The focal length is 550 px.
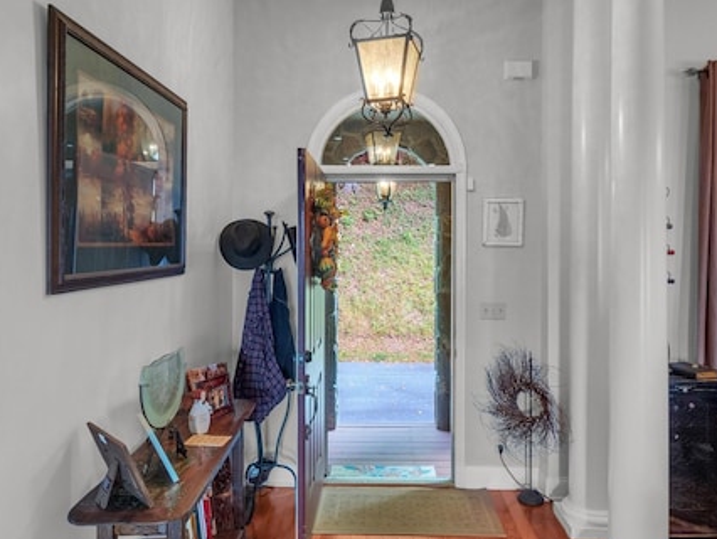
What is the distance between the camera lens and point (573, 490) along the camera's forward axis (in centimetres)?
317

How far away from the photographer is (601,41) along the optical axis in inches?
117

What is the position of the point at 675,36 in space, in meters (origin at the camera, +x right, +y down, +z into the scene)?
(2.04, -1.50, 3.40)

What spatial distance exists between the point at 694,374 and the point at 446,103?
220 centimetres

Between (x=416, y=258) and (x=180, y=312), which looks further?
(x=416, y=258)

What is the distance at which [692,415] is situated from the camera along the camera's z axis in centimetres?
292

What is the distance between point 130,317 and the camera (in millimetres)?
2198

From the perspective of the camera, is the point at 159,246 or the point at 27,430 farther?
the point at 159,246

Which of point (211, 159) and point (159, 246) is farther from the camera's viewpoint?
point (211, 159)

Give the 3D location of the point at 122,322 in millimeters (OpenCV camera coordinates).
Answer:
(-897, 199, 2126)

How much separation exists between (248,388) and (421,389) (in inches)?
113

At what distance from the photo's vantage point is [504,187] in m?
3.60

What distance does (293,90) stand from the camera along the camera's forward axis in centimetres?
367

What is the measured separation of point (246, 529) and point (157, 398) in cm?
142

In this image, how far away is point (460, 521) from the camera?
3195mm

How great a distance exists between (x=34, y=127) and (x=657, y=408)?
263 centimetres

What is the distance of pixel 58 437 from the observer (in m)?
1.72

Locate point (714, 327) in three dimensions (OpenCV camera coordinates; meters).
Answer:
(2.14, 0.35, 3.22)

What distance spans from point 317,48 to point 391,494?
2.98 metres

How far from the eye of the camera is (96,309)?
194 centimetres

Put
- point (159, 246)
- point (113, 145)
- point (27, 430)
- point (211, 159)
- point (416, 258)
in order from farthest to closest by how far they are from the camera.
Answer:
1. point (416, 258)
2. point (211, 159)
3. point (159, 246)
4. point (113, 145)
5. point (27, 430)

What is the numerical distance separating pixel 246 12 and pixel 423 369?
3.97 m

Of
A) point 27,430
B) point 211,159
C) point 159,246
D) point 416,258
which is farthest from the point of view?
point 416,258
